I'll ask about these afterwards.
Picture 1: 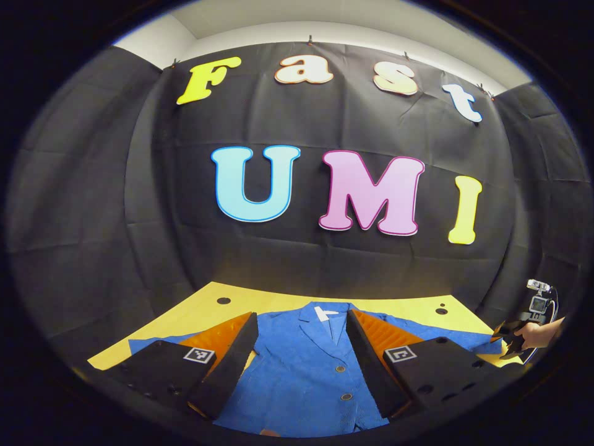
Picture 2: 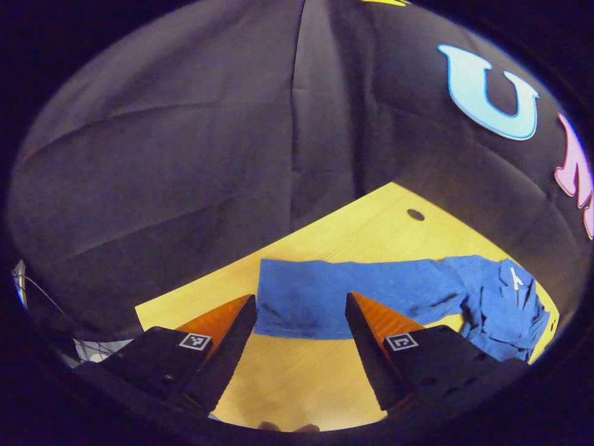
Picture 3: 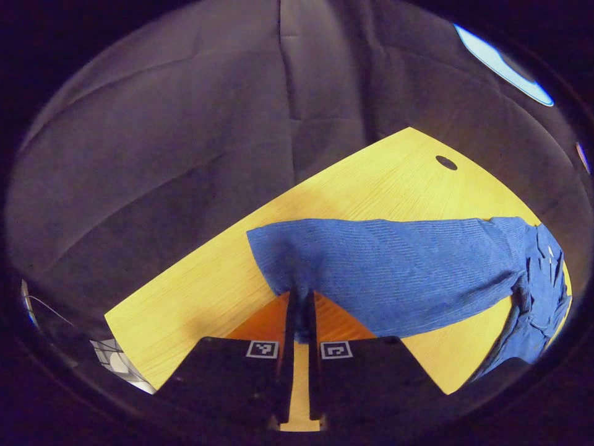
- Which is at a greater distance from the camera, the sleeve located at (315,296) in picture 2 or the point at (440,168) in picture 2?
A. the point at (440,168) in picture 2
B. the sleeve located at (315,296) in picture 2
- A. the point at (440,168) in picture 2
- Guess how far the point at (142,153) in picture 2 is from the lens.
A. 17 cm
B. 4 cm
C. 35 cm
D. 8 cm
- C. 35 cm
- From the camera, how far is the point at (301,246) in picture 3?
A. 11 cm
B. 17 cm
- B. 17 cm
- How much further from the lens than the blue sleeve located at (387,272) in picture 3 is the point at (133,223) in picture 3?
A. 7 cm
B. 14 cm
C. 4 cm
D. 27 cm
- D. 27 cm
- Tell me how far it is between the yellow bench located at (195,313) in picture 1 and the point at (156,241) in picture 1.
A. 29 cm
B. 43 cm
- B. 43 cm
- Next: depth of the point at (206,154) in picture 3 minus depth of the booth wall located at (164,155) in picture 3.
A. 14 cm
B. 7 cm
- B. 7 cm
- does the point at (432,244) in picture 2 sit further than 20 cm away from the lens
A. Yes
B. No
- A. Yes
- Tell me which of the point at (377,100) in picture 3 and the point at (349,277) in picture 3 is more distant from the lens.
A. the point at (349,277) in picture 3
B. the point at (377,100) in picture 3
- B. the point at (377,100) in picture 3
